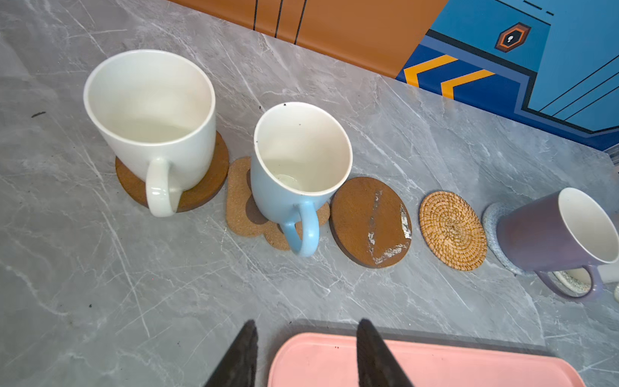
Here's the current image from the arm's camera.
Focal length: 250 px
Of point (111,88) and the covered brown disc @ (207,188), the lower depth value goes to point (111,88).
Between point (82,74) and point (124,255), the one more in the foreground is point (124,255).
The direct distance between the covered brown disc @ (207,188) and point (277,50) works out to 25.4 cm.
